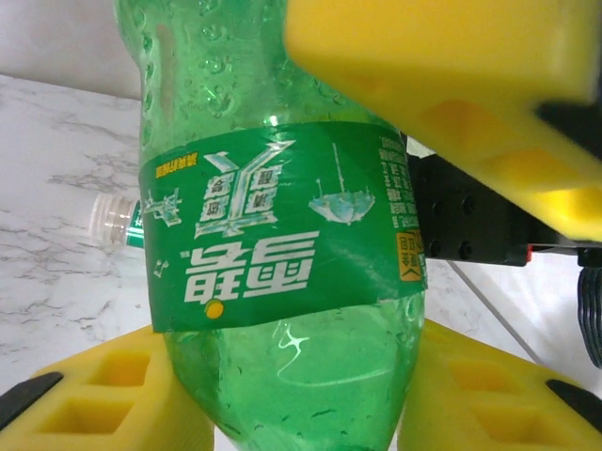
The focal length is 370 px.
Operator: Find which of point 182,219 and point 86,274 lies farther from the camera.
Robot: point 86,274
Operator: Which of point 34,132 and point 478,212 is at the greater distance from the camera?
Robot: point 34,132
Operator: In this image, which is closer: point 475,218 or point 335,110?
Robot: point 335,110
